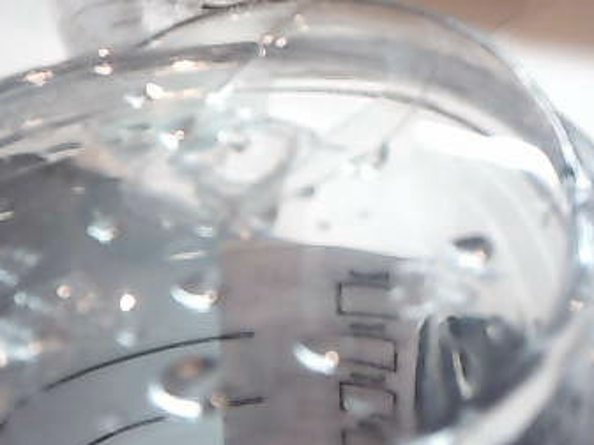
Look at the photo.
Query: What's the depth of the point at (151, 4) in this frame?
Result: 377 mm
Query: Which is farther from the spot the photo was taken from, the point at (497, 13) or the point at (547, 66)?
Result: The point at (497, 13)
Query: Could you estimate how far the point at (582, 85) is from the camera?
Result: 447 mm
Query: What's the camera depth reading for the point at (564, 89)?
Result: 447 mm
